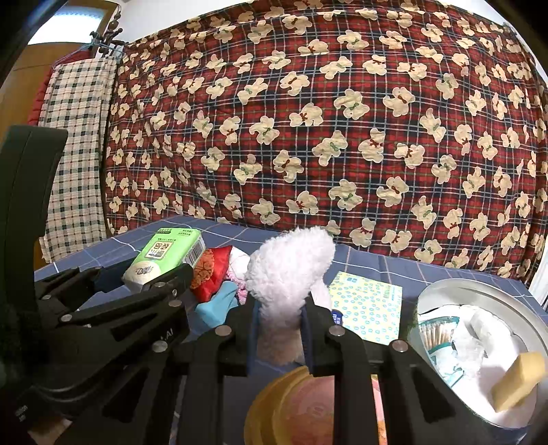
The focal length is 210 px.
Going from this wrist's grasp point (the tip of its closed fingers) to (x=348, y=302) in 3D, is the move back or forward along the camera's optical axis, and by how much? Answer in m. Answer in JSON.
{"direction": "forward", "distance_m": 0.072}

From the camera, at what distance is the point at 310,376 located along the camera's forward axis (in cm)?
12.1

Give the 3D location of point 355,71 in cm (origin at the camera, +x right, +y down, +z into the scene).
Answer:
(17.6, -37.1, 34.1)

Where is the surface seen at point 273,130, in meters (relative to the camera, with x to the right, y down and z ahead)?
(-0.008, -0.241, 0.440)

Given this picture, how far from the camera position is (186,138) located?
20.73 inches

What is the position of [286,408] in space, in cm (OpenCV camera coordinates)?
(0.6, 10.7, 9.8)

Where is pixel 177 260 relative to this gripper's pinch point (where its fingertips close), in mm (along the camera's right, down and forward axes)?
(-77, -18, 18)

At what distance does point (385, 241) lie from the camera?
0.464m

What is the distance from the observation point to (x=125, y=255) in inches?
13.68

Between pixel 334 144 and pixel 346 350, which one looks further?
pixel 334 144

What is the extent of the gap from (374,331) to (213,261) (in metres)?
0.200

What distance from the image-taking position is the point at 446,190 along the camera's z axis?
37.0 centimetres

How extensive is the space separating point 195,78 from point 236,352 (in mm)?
687

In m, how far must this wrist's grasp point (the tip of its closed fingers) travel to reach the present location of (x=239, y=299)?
0.140

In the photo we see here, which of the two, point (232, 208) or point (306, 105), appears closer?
point (306, 105)

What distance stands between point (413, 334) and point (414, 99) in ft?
1.502

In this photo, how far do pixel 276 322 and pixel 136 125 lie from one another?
0.919 m

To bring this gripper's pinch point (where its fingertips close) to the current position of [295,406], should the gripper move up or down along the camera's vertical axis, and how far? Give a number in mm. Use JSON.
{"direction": "down", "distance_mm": 69}

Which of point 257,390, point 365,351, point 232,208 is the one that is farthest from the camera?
point 232,208

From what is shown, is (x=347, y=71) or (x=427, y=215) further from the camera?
(x=427, y=215)

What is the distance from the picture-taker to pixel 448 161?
338 mm

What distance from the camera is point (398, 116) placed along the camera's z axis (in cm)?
34.4

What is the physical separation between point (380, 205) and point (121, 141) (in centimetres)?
99.6

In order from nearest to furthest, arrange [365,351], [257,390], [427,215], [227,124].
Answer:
[365,351], [257,390], [427,215], [227,124]

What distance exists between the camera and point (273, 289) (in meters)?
0.096

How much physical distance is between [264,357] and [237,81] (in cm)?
58.3

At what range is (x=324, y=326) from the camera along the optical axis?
0.270 feet
